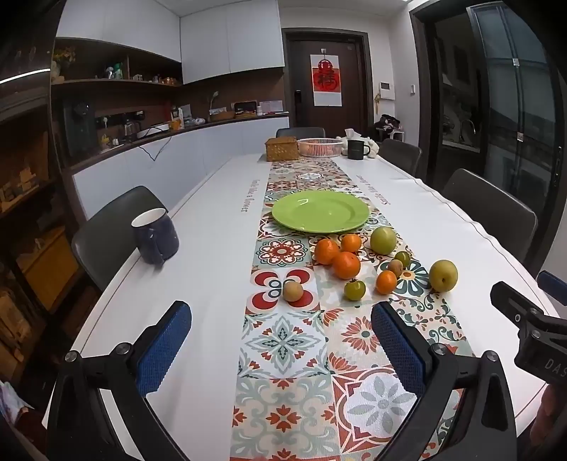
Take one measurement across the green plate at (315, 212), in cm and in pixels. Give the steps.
Actual size ≈ 21.4 cm
Edge pixels: (271, 212), (369, 212)
Size in the image = 369 - 271 = 98 px
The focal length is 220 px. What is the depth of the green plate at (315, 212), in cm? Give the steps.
Depth = focal length * actual size / size in the image = 220 * 21.4 / 98 = 48.0 cm
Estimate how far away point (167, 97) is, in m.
1.78
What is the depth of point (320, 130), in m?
1.42
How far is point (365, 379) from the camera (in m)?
0.18
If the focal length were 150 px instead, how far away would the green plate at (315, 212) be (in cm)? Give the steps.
Depth = focal length * actual size / size in the image = 150 * 21.4 / 98 = 32.8 cm
